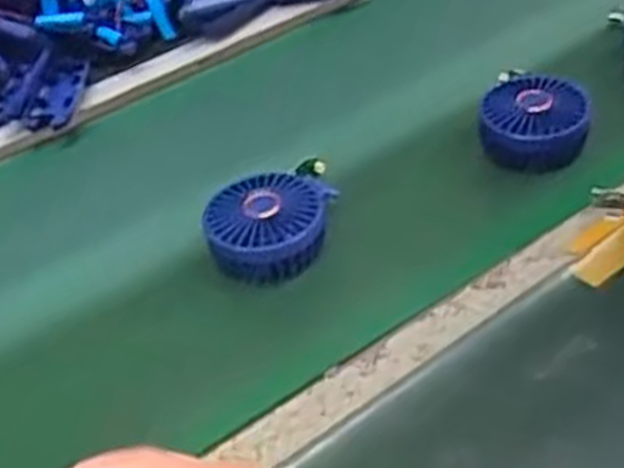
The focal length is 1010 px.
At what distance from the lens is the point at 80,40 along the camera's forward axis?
0.956 meters

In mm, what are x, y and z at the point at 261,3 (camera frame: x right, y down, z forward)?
(-52, -235, 1014)

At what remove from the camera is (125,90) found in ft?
3.120

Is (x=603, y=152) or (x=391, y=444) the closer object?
(x=391, y=444)

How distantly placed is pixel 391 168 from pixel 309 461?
0.300 metres

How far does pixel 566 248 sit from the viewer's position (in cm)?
71.1

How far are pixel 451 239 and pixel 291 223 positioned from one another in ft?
0.564

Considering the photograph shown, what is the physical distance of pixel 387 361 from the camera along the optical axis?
653mm

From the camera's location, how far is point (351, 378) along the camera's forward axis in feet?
2.127

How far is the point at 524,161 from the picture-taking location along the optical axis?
784 millimetres

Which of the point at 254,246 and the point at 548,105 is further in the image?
the point at 548,105

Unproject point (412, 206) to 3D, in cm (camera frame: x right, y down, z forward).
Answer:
(8.3, -2.3, 82.9)

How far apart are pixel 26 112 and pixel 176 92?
142mm

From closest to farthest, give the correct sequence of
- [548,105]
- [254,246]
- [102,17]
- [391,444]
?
[391,444] < [254,246] < [548,105] < [102,17]

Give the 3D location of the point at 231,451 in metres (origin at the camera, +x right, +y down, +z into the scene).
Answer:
(-0.048, 0.130, 0.613)

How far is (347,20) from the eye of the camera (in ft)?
3.455

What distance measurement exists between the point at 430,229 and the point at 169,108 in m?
0.291

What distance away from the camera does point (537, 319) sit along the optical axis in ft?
2.189

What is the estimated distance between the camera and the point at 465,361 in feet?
2.109

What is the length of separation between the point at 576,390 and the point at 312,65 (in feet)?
1.680

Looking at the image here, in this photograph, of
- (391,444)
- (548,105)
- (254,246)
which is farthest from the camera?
(548,105)

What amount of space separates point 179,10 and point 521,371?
0.525 m

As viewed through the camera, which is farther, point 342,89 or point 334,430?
point 342,89
